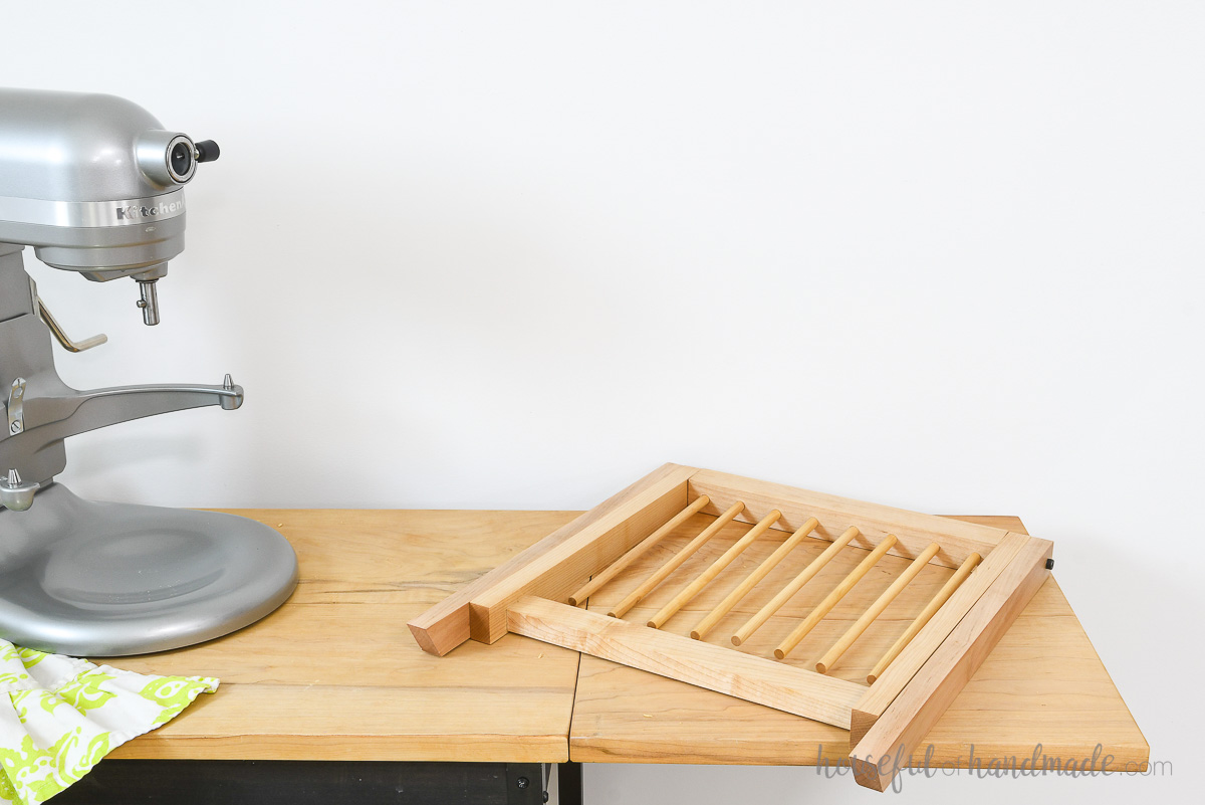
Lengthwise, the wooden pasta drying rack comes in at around 0.406m.
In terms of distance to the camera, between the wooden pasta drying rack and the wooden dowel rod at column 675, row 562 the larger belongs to the wooden dowel rod.
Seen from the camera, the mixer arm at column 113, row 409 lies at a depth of 1.092m.
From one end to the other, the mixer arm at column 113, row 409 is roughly 0.172m.
